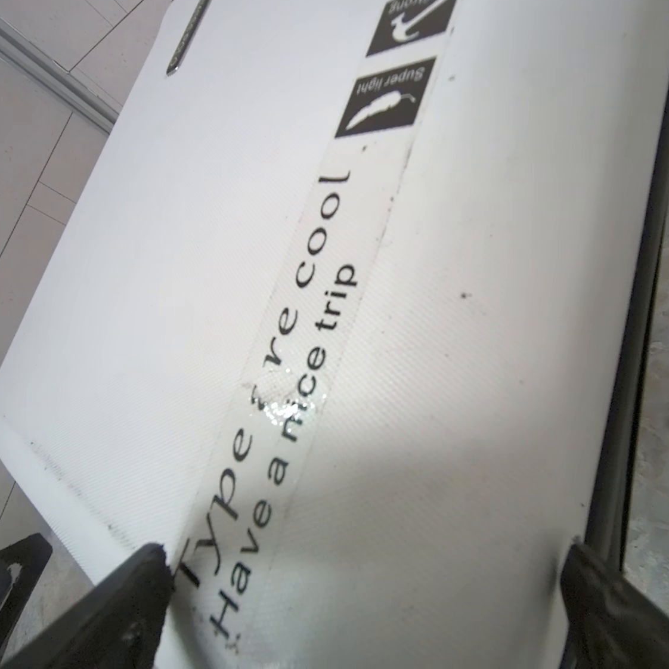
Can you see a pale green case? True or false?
false
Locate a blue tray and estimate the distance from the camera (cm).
I can't find the blue tray in this picture.
Point to any black lettering.
column 313, row 361
